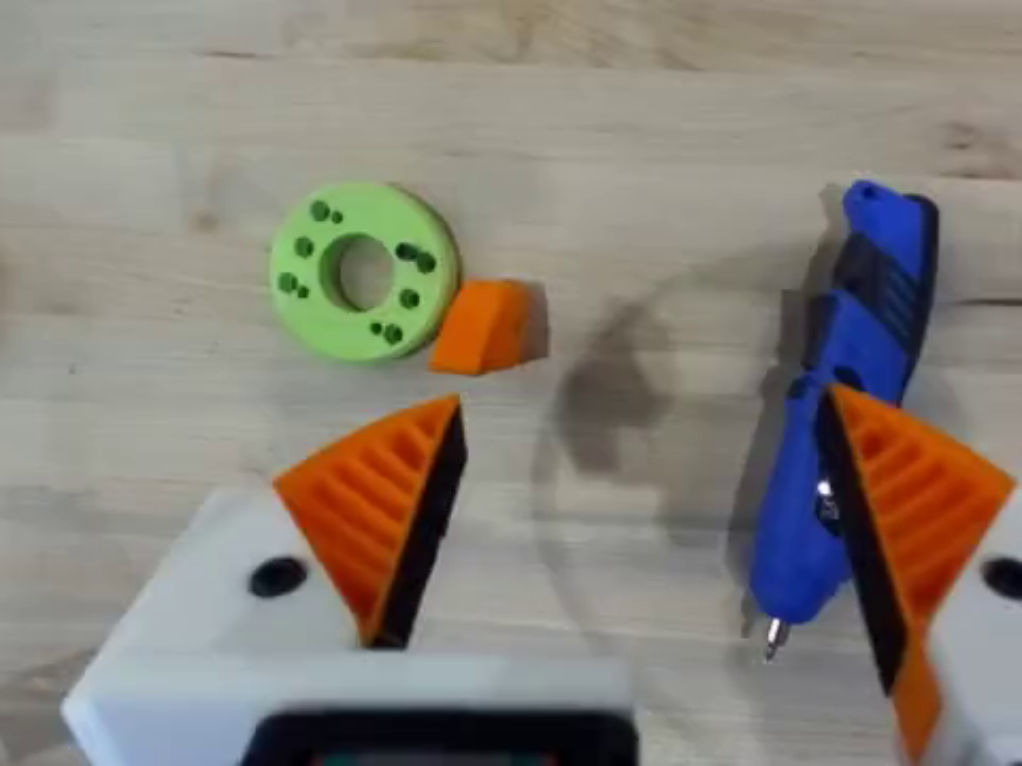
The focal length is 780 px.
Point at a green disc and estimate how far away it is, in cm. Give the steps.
Position in the image: (350, 211)
Opposite edges: (269, 272), (456, 272)
Size in pixels = 456 - 269 = 187 px
Real size ≈ 9.1 cm
Distance from the camera = focal length · real size / size in pixels = 780 · 9.1 / 187 = 38.0 cm
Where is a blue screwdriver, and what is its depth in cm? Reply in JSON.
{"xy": [871, 315], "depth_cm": 34.4}
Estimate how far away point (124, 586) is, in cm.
41.3
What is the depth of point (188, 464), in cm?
40.6
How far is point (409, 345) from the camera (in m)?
0.377
